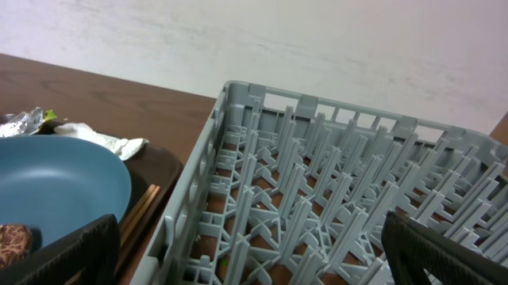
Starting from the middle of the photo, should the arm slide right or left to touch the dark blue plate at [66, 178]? left
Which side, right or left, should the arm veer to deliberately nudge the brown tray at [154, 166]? left
